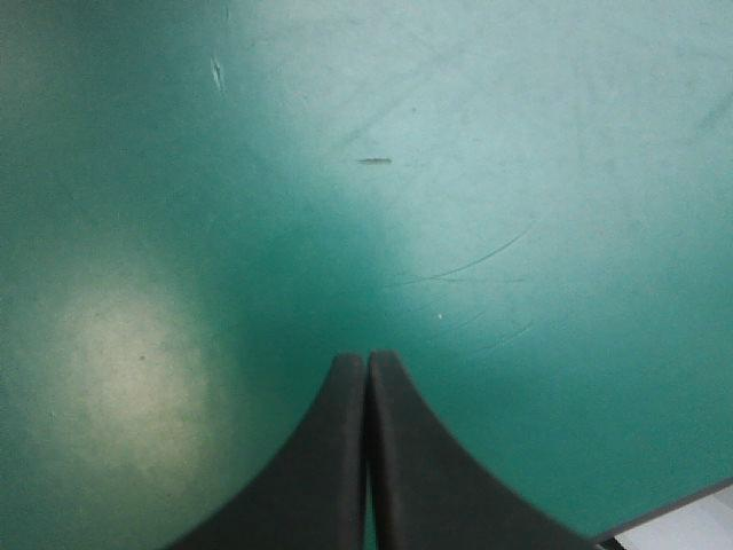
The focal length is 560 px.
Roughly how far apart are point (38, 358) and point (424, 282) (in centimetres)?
10.3

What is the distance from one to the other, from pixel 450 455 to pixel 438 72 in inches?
4.11

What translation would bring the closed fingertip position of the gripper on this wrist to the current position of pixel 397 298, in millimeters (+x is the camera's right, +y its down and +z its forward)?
(8, -18, 33)

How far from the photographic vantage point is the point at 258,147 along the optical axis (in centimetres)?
14.9

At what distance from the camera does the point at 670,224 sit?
6.13 inches

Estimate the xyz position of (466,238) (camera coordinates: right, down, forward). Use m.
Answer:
(0.028, -0.002, 0.153)

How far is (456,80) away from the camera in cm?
15.1

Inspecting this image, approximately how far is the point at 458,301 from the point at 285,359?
0.049 meters

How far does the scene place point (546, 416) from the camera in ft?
0.512

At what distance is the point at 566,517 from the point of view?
0.518 feet

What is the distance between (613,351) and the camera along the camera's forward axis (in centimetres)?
15.6

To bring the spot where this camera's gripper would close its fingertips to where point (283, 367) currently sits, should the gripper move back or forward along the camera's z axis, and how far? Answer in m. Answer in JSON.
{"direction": "forward", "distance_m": 0.032}

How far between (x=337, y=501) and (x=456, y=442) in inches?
0.88

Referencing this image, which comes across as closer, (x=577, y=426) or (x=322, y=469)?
(x=322, y=469)

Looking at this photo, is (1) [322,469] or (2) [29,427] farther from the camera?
(2) [29,427]

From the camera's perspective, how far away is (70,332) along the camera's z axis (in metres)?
0.149

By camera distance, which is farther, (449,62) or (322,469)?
(449,62)

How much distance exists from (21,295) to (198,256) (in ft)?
0.152

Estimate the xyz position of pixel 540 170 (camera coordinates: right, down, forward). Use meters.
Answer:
(0.048, -0.021, 0.154)

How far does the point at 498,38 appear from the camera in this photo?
5.95 inches

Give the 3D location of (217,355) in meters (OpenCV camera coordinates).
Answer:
(-0.039, 0.029, 0.151)

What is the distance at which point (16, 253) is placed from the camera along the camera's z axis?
0.484 ft

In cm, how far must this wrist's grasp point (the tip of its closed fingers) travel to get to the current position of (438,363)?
3.9

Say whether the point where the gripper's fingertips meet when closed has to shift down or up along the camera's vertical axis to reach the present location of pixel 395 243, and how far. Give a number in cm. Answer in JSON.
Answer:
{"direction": "up", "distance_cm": 3.2}

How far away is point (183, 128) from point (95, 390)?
72 millimetres
